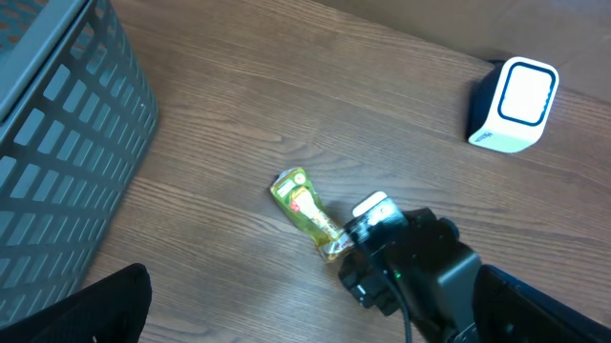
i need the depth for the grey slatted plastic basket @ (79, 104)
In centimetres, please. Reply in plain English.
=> The grey slatted plastic basket @ (79, 104) sits 25.0 centimetres from the camera.
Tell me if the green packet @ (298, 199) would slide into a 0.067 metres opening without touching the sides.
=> yes
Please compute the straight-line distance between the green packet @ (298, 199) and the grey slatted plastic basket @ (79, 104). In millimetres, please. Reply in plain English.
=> Measured point to point, the green packet @ (298, 199) and the grey slatted plastic basket @ (79, 104) are 248 millimetres apart.
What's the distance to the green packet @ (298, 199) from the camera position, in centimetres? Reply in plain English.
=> From the viewpoint of this photo, the green packet @ (298, 199) is 40.2 centimetres away.
